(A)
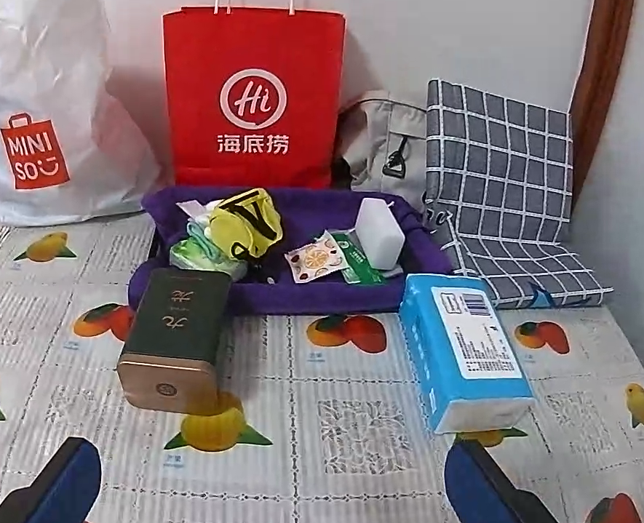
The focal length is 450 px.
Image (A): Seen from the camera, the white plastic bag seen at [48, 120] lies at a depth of 434 millimeters.
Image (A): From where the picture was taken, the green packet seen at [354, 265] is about 521 millimeters away.
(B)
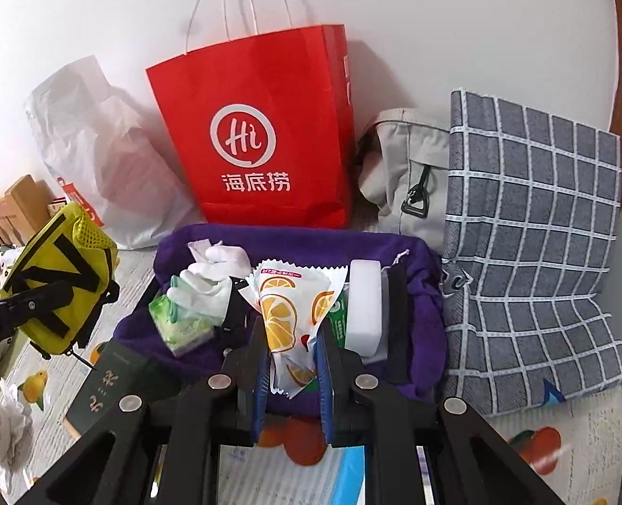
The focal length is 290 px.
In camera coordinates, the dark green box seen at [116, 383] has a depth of 209 millimeters.
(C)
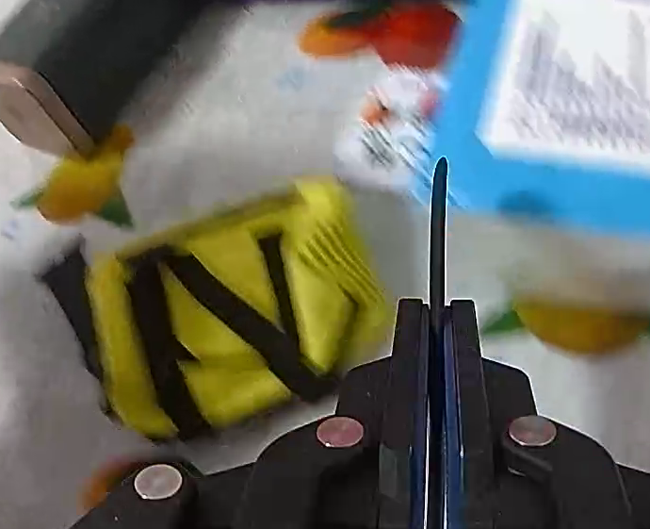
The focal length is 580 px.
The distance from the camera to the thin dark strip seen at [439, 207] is 132 millimeters.
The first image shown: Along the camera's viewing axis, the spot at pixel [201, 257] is 471 millimeters out.
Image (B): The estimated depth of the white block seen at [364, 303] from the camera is 248 millimeters.
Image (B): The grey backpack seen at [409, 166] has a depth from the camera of 323 millimeters.
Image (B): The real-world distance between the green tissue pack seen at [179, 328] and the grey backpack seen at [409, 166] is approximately 317 millimeters.
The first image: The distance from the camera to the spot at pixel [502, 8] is 632 millimeters.
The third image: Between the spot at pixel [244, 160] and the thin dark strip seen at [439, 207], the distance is 147 millimeters.
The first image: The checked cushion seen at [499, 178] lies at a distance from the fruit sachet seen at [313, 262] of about 303 millimeters.
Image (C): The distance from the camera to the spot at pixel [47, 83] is 246 millimeters.
